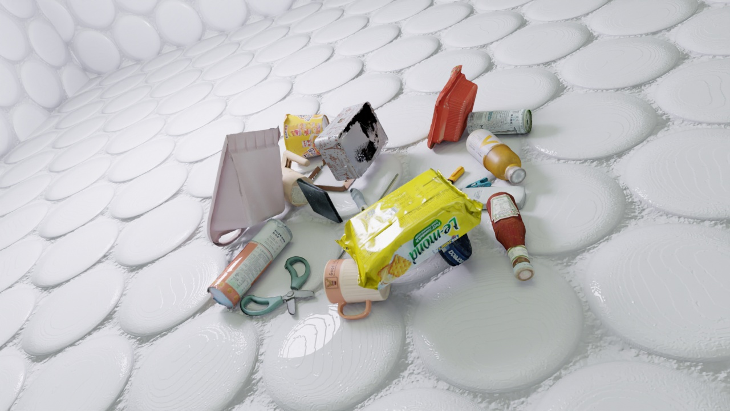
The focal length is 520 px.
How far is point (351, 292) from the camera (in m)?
0.936
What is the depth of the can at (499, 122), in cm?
126.4
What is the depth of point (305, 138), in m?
1.419
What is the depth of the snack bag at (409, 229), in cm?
92.8
